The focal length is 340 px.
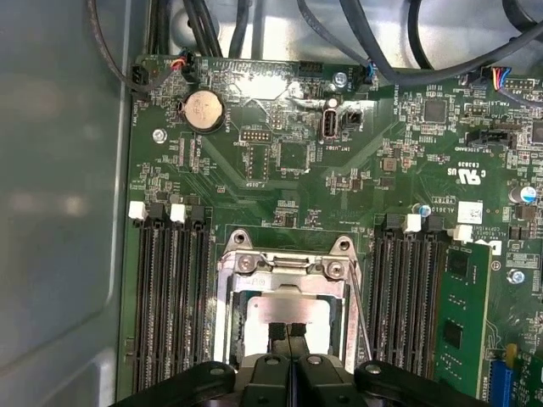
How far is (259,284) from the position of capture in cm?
17.3

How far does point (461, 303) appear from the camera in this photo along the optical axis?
15.7 centimetres

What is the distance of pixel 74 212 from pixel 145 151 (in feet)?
0.18

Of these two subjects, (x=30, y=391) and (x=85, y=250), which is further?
(x=85, y=250)

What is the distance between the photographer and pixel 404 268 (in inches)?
6.94

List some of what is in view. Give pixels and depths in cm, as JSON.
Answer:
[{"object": "cpu cover", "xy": [227, 305], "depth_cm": 17.9}]

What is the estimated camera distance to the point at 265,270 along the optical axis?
6.87 inches

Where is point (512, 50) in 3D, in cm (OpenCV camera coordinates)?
(11.9, -7.7, 16.3)

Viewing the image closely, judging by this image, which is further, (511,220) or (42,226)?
(511,220)

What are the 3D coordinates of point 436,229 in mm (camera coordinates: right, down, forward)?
(80, 11, 160)

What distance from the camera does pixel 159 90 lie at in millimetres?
181

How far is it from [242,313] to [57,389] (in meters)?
0.09

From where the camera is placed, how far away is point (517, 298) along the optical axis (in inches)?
7.02

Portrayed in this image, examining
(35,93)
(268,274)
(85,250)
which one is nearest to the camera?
(35,93)

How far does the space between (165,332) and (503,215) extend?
0.629 ft

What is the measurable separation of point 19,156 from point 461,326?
0.19 meters

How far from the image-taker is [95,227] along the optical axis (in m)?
0.16

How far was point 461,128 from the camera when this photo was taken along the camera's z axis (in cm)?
17.8
